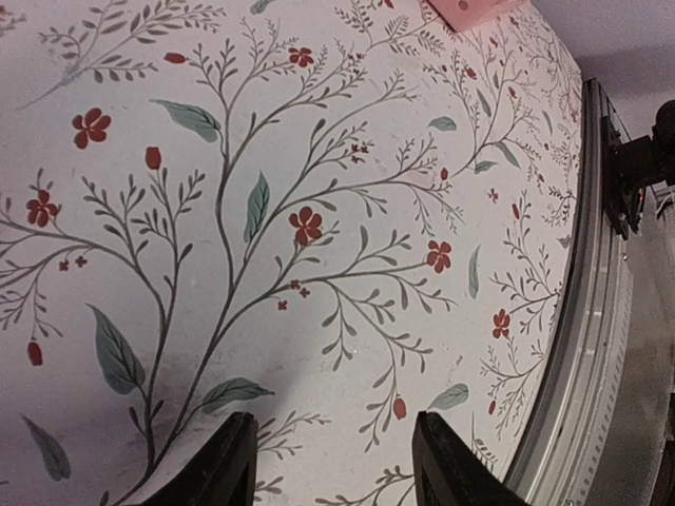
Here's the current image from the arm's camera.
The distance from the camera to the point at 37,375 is 8.7 cm.
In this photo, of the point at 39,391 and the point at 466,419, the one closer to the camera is the point at 39,391.
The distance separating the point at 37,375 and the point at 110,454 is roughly 3.7 cm.
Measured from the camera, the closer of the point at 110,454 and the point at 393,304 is the point at 110,454.
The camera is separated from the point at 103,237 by 10.7 cm.
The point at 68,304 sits 9.7 cm from the camera.
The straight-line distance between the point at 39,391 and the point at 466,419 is 19.3 cm.
